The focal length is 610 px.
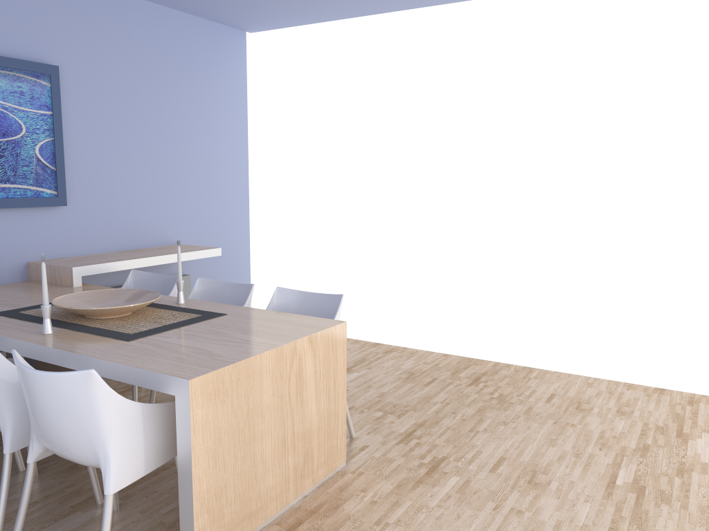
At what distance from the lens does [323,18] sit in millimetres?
5071

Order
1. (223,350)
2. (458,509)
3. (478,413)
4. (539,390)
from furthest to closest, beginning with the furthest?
(539,390), (478,413), (458,509), (223,350)

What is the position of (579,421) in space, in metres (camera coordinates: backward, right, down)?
(-3.55, 1.30, 0.90)

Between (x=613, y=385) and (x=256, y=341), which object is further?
(x=613, y=385)

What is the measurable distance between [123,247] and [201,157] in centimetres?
108

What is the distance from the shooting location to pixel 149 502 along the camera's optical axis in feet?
8.64

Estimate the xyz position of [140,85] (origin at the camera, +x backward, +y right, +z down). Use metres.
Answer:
(-4.60, -1.61, -1.35)

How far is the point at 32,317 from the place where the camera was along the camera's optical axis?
291 cm

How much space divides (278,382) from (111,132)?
9.25 feet

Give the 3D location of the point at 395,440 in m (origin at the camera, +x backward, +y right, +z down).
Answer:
(-3.28, 0.22, 0.94)

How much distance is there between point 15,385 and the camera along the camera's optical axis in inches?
90.1

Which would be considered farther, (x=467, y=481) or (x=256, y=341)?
(x=467, y=481)

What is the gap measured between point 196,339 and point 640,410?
2729 mm

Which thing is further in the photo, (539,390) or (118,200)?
(118,200)

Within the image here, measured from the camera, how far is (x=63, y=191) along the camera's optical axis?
406 centimetres

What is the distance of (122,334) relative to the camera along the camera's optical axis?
261 cm

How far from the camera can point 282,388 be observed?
2.49 metres

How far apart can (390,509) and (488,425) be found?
1090mm

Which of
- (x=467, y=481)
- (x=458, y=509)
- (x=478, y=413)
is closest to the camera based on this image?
(x=458, y=509)

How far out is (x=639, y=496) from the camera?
271cm

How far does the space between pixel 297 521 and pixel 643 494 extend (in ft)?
5.04

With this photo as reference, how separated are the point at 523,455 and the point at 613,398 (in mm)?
1154

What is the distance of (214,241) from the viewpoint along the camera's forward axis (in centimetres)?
541
